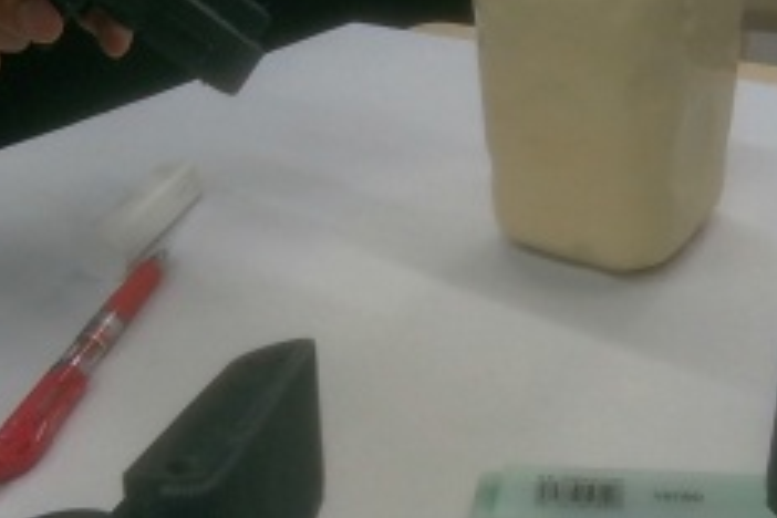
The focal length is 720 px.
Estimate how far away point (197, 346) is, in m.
0.286
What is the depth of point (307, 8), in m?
0.823
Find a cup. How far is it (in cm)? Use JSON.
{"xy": [605, 14], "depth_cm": 23.3}
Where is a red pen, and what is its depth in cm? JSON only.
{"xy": [18, 443], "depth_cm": 23.8}
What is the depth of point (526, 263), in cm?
31.3
